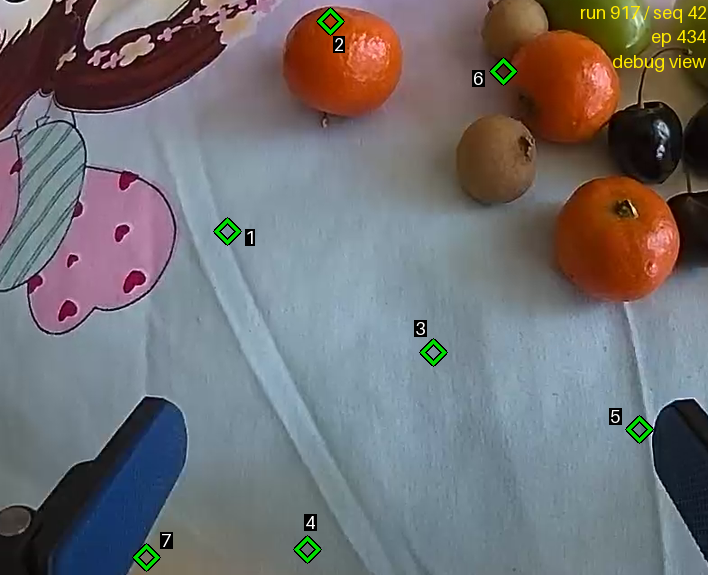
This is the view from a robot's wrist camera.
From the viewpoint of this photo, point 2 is 16 cm away.
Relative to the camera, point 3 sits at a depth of 16 cm.
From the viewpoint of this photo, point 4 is 15 cm away.
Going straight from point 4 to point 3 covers 7 cm.
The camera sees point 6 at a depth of 18 cm.
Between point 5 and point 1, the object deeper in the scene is point 1.
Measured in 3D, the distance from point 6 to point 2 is 6 cm.
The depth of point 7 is 15 cm.
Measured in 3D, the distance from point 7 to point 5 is 16 cm.
